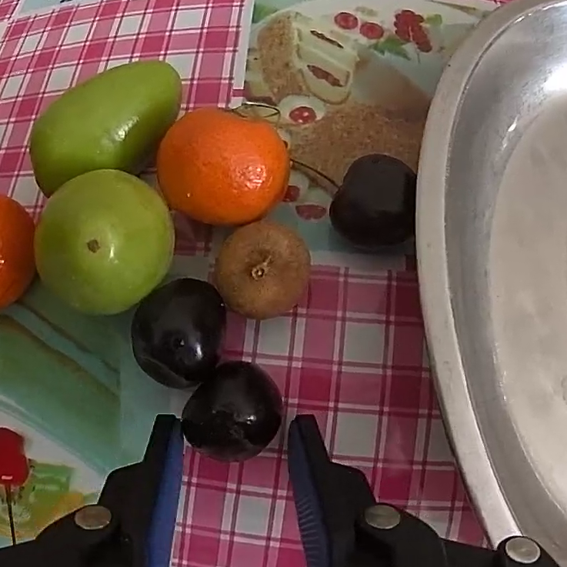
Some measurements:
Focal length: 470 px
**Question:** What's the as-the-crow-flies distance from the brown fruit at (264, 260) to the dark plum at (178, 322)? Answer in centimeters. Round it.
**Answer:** I'd say 3cm.

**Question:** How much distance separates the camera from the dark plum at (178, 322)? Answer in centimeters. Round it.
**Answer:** It's 12cm away.

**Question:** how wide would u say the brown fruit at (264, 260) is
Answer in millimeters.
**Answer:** Probably around 24mm.

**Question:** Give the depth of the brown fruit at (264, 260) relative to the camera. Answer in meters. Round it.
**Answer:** Estimated at 0.12m.

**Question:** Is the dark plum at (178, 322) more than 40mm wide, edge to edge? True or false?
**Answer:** False.

